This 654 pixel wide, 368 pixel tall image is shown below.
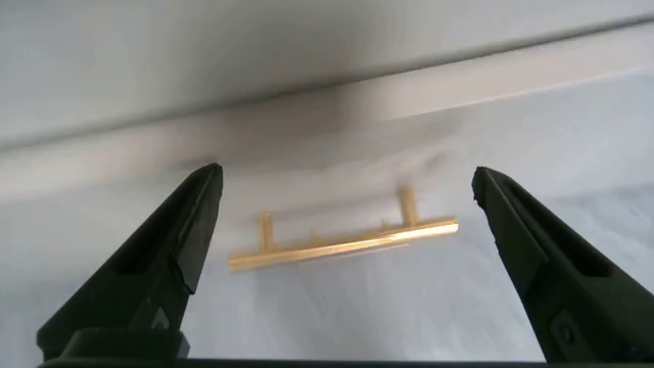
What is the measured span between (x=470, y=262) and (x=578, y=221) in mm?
205

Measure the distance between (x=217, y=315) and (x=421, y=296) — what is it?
0.387 meters

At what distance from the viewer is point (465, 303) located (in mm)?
605

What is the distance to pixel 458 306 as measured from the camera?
0.606 m

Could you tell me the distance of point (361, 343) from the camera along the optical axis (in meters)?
0.622

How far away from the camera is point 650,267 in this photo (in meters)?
0.569

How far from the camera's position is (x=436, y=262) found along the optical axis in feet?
2.050

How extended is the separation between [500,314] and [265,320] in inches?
17.21

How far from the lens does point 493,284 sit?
0.604m

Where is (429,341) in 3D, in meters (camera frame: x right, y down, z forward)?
(0.190, 0.285, 0.606)

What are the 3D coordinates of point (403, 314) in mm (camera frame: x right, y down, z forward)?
(144, 240, 619)

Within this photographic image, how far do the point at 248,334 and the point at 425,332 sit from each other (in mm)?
341

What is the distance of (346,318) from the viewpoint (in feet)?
2.086

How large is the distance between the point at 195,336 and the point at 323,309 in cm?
25.6

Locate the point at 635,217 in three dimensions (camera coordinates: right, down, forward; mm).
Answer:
(550, 56, 588)

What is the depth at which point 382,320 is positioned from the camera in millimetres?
623

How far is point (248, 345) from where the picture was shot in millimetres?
663

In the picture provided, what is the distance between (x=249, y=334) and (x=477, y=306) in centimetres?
43.8
